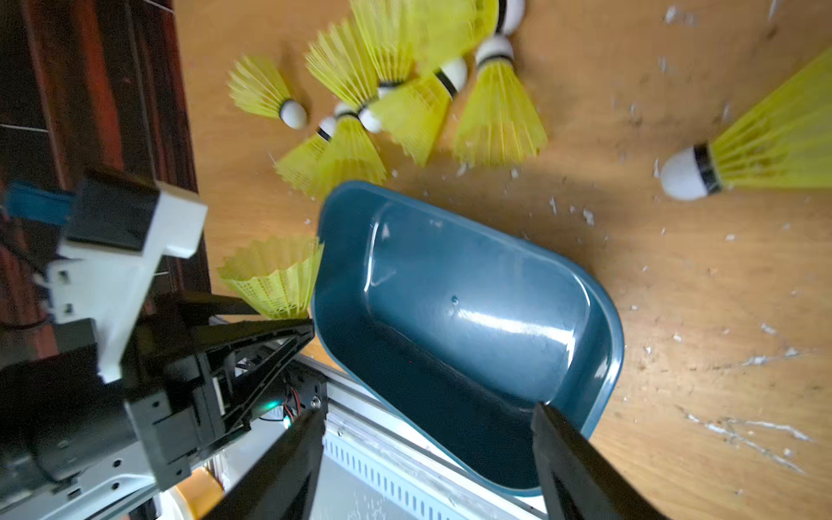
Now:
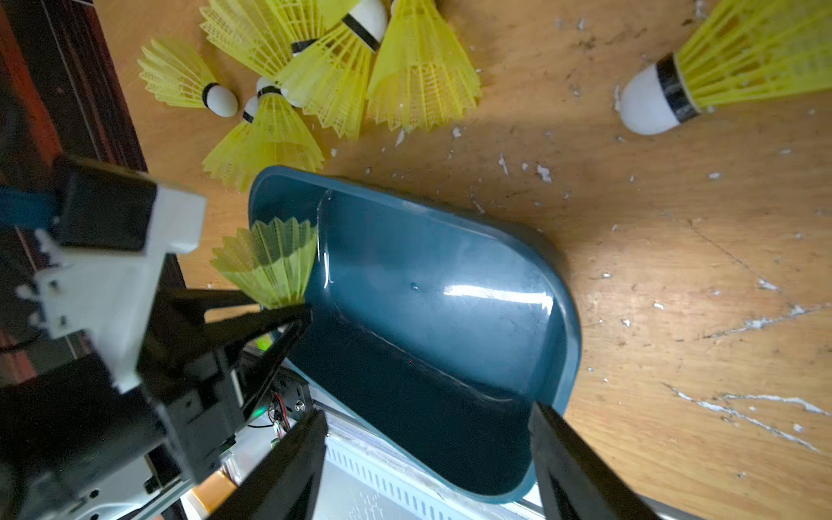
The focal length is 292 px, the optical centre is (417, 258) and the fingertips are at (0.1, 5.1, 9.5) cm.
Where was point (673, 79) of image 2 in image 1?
[703, 160]
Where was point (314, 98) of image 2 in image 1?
[403, 132]
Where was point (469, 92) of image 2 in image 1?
[532, 143]
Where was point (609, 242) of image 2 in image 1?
[639, 280]
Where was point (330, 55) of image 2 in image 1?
[420, 99]
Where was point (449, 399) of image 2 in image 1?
[476, 406]
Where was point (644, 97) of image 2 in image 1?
[681, 171]
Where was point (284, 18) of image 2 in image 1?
[376, 59]
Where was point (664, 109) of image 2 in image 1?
[696, 182]
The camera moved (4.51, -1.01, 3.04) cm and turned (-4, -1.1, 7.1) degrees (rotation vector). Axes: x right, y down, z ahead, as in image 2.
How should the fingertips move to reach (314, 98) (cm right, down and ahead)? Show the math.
In image 1: (403, 132)
Lens distortion: small
Corrected for the turn = (403, 132) rotated by (4, 1.1, -7.1) degrees = (391, 110)
Shift in x = 391 − 314 = 77 px
Pixels from centre = 391 − 417 = -26 px
Depth = (focal length × move right − pixels from centre × move ahead) / shift = (292 × 4.51 − (-26) × 3.04) / 77 = (1316.92 − (-79.04)) / 77 = 1395.96 / 77 = 18.1 cm
Right of the camera ≈ -6.4 cm
Down from the camera ≈ -9.2 cm
From the fingertips = (right, down, depth) − fingertips = (-6.4, -9.2, 18.1) − (0.1, 5.1, 9.5) = (-6.5, -14.3, 8.6) cm
Between the fingers? no
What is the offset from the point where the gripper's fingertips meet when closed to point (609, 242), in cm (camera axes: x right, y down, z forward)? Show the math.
In image 1: (639, 280)
Lens distortion: small
Corrected for the turn = (639, 280) rotated by (4, 1.1, -7.1) degrees = (648, 231)
Shift in x = 648 − 609 = 39 px
Pixels from centre = 648 − 417 = 231 px
Depth = (focal length × move right − pixels from centre × move ahead) / shift = (292 × 4.51 − 231 × 3.04) / 39 = (1316.92 − 702.24) / 39 = 614.68 / 39 = 15.8 cm
Right of the camera = (x − centre x) × depth / focal length = (609 − 417) × 15.8 / 292 = 10.4 cm
Down from the camera = (y − centre y) × depth / focal length = (242 − 258) × 15.8 / 292 = -0.9 cm
From the fingertips = (right, down, depth) − fingertips = (10.4, -0.9, 15.8) − (0.1, 5.1, 9.5) = (10.3, -6.0, 6.3) cm
Between the fingers? no
